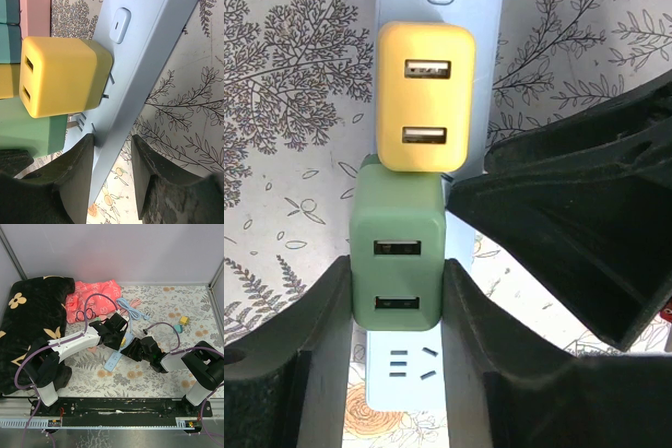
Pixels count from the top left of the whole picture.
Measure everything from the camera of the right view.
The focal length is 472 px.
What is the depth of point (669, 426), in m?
0.031
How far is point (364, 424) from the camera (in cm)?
26.5
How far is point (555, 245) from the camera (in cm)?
16.0
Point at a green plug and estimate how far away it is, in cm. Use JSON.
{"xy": [398, 226], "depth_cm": 12.1}
